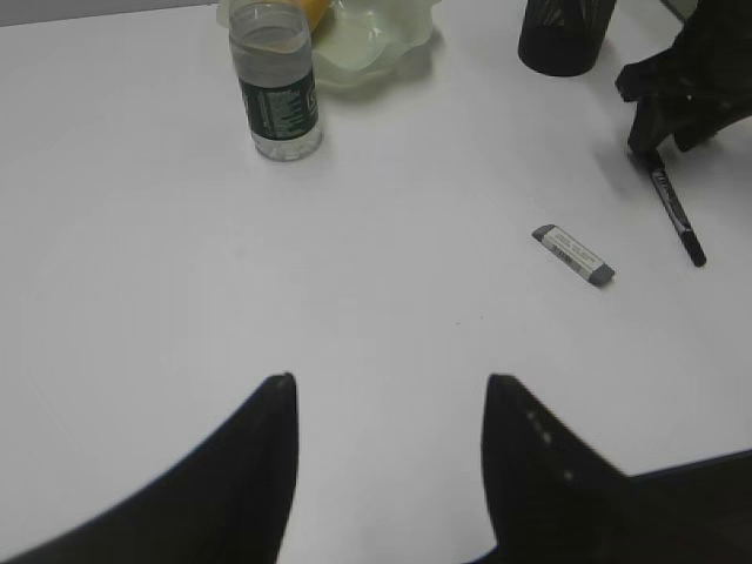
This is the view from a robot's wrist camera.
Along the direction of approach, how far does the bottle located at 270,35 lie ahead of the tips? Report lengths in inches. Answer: 13 in forward.
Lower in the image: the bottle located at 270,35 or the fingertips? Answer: The fingertips.
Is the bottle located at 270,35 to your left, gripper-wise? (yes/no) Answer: yes
